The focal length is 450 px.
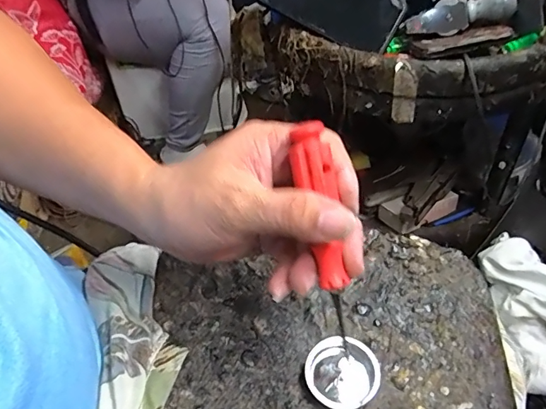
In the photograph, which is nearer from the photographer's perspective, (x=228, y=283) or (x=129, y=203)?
(x=129, y=203)

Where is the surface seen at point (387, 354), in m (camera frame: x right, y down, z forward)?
(0.078, 0.102, 0.294)

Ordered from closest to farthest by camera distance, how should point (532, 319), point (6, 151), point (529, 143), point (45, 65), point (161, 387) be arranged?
point (161, 387) < point (6, 151) < point (45, 65) < point (532, 319) < point (529, 143)

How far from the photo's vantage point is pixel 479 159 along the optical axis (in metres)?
0.674

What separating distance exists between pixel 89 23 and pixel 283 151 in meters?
0.954

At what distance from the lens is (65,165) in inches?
11.35

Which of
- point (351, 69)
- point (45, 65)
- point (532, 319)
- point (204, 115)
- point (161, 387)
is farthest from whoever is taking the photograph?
point (204, 115)

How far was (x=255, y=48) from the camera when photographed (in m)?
0.582

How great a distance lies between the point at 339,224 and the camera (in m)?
0.220

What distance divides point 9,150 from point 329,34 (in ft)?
1.127

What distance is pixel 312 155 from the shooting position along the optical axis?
0.236 m

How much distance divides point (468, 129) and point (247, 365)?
52.1 centimetres

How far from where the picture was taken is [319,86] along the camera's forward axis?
52.2 cm

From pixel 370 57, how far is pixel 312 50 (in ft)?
0.239

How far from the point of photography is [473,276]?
13.47 inches

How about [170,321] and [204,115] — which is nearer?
[170,321]

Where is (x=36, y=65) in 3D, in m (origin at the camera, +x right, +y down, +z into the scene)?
(-0.162, -0.096, 0.331)

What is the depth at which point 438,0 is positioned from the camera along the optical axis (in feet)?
1.592

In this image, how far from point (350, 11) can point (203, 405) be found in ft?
1.403

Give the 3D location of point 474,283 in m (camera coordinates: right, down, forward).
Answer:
(0.161, 0.064, 0.339)

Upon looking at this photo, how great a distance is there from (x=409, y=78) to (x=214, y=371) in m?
0.342

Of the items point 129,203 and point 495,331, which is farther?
point 495,331

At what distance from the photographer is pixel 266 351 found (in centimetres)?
29.6
